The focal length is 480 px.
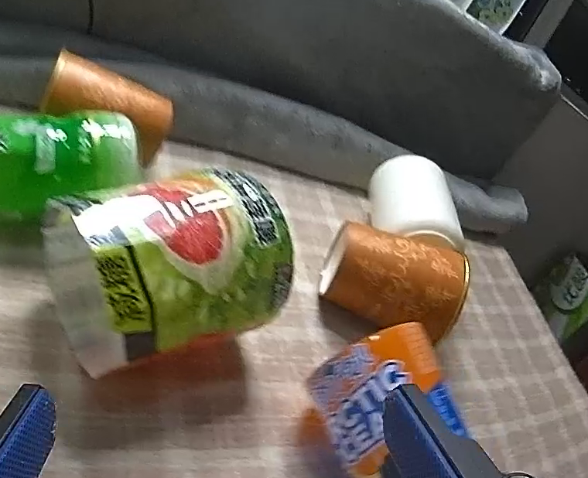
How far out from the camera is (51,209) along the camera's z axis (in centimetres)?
18.1

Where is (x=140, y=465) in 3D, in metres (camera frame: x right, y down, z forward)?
(-0.063, 0.097, 0.180)

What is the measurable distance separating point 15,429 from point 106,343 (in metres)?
0.083

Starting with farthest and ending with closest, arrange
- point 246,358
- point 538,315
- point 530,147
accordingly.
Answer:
point 530,147 → point 538,315 → point 246,358

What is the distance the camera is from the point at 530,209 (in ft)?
2.069

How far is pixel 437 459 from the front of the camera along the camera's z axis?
0.088 meters

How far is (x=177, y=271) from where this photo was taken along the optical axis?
0.179 m

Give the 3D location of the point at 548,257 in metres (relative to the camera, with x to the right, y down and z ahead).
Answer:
(0.438, 0.026, 0.730)

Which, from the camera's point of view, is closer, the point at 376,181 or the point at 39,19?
the point at 39,19

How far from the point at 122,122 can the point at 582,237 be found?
0.765 metres

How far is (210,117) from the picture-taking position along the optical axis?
1.213 ft

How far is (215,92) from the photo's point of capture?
14.45 inches

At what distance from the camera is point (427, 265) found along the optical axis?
29.2cm

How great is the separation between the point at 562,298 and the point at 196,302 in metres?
0.735

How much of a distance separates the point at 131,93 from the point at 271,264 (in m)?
0.162

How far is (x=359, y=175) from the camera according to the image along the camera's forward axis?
1.433ft

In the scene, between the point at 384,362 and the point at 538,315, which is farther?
the point at 538,315

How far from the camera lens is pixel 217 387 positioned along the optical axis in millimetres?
229

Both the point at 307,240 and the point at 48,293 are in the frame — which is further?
the point at 307,240

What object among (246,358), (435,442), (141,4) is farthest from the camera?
(141,4)

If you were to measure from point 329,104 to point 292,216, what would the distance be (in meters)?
0.135

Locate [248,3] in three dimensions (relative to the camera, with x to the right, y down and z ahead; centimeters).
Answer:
(-3.1, -19.2, 35.4)

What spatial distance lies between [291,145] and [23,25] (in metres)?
0.246
